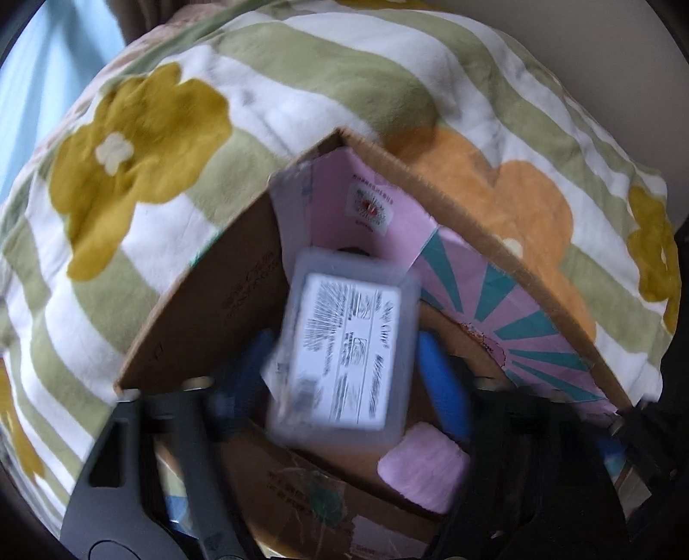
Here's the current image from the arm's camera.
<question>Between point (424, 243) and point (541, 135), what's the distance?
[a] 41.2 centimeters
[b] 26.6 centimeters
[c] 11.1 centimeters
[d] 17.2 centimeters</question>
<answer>[b]</answer>
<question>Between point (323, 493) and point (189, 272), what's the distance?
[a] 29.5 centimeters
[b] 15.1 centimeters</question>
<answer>[b]</answer>
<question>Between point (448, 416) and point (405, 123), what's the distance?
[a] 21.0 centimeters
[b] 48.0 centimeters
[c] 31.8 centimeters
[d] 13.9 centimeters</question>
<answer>[a]</answer>
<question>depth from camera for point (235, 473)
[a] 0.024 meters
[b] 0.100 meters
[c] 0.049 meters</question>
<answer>[b]</answer>
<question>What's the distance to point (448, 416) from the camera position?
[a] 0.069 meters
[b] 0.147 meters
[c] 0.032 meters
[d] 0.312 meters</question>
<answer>[a]</answer>
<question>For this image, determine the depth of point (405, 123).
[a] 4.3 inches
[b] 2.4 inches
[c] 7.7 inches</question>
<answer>[c]</answer>
